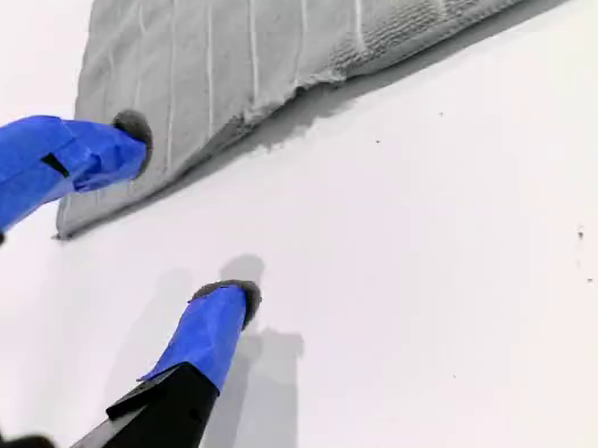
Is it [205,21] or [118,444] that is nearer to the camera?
[118,444]

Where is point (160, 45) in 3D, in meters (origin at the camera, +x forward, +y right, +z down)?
(0.274, -0.073, -0.095)

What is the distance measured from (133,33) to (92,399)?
0.21m

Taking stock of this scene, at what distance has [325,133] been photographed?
0.571 feet

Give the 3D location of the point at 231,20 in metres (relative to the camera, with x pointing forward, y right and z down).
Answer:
(0.237, -0.031, -0.093)

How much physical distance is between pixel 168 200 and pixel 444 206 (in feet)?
0.40

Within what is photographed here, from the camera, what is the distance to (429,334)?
0.13m

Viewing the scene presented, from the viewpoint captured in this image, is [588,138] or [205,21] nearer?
[588,138]

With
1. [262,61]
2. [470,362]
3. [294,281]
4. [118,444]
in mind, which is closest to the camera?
[118,444]

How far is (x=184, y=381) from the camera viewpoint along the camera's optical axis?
0.10 m

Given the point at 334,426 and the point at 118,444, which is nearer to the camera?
the point at 118,444

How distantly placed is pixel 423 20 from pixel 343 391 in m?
0.11

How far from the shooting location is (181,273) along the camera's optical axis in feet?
0.63

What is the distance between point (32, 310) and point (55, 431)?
71mm

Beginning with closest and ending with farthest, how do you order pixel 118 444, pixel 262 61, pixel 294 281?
pixel 118 444 → pixel 294 281 → pixel 262 61

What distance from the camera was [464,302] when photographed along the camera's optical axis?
0.407 feet

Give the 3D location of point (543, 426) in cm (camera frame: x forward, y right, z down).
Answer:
(10.5, 4.9, 4.1)

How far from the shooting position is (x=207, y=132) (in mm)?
215

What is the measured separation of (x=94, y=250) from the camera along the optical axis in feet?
0.78

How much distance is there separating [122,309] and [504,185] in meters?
0.15

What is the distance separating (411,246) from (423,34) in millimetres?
65

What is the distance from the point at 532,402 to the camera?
108 millimetres

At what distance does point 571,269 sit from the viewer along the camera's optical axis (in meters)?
0.11
